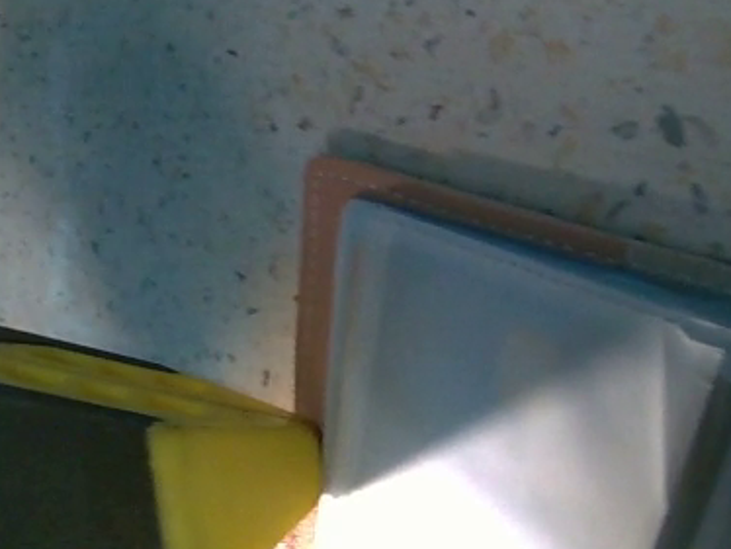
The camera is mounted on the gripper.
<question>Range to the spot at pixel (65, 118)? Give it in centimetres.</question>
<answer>20.4</answer>
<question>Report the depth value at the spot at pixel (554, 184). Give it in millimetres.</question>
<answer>108</answer>
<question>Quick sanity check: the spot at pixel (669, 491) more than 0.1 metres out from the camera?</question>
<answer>no</answer>
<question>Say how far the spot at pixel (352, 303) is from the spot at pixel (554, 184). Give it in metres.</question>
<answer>0.037</answer>
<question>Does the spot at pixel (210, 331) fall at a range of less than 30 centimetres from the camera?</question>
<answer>yes</answer>
